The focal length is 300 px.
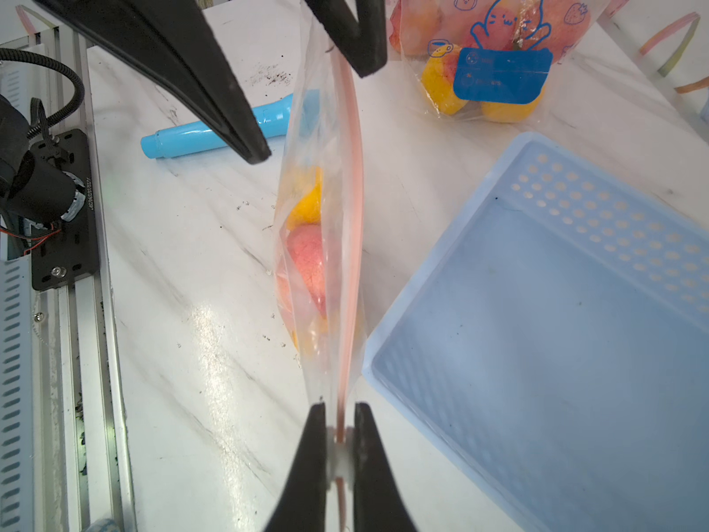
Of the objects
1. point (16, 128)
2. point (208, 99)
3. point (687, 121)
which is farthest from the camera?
point (687, 121)

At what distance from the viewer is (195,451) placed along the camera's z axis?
277mm

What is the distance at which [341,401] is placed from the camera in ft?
0.328

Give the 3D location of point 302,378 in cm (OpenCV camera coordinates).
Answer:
(-5.2, 10.3, 29.4)

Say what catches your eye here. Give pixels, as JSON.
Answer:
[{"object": "peach", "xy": [308, 262]}]

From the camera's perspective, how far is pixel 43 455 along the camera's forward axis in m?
0.274

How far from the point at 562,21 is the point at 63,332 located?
59.5 centimetres

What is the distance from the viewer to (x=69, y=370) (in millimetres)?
297

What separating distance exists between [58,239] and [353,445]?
43.0 centimetres

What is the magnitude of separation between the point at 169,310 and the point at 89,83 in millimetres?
358

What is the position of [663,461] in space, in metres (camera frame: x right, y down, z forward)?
(0.261, 0.154, 0.276)

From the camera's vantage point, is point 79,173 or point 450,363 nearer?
point 450,363

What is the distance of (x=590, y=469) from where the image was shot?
0.274m

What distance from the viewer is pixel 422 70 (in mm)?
349

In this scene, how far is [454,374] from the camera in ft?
0.967

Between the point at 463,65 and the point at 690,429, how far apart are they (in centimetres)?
37.5

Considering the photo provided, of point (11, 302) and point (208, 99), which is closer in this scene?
point (208, 99)

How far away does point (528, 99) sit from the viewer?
1.040 ft
